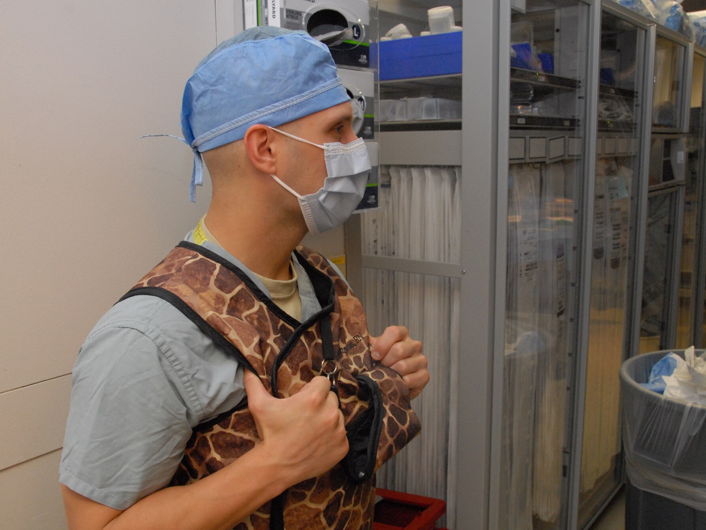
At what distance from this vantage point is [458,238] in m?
2.16

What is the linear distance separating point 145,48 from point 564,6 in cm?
162

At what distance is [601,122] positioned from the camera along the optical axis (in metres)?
2.57

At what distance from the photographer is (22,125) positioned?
1121 millimetres

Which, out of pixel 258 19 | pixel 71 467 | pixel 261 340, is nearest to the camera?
pixel 71 467

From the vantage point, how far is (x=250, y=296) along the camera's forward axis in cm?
104

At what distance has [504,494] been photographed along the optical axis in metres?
2.18

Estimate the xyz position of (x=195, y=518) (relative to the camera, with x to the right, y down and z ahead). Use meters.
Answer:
(-0.23, 0.36, 0.88)

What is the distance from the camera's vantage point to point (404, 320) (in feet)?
7.71

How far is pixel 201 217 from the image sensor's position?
1.48m

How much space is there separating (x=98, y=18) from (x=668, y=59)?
311 cm

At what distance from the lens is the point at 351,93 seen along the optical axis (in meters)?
1.65

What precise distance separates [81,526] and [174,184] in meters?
0.79

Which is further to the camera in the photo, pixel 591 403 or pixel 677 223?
pixel 677 223

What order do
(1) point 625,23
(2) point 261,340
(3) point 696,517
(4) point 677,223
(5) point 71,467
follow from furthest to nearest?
1. (4) point 677,223
2. (1) point 625,23
3. (3) point 696,517
4. (2) point 261,340
5. (5) point 71,467

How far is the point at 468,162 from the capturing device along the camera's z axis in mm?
1910

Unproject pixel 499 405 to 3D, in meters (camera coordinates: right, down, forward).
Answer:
(0.47, 0.45, 2.00)

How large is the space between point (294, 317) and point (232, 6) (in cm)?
83

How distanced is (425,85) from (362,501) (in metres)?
1.53

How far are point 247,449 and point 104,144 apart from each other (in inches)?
27.8

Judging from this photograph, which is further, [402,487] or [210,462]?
[402,487]

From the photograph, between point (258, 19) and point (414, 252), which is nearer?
point (258, 19)

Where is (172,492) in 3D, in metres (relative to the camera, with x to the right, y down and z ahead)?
(-0.27, 0.34, 0.90)
